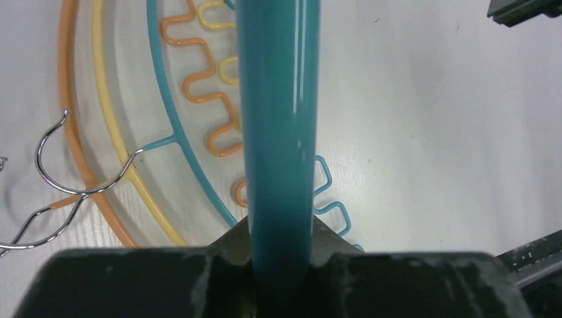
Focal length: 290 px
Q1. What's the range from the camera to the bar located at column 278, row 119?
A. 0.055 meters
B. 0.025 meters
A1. A. 0.055 meters

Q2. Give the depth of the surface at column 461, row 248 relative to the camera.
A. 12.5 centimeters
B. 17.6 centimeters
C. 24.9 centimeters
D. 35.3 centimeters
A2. D. 35.3 centimeters

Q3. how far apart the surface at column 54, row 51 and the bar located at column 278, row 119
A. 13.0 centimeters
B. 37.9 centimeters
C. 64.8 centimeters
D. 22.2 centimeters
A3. D. 22.2 centimeters

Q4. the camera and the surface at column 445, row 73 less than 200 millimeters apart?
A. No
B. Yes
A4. A. No

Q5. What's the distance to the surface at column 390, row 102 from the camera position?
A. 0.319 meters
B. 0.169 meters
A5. A. 0.319 meters

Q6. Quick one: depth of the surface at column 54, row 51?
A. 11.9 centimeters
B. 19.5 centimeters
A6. B. 19.5 centimeters

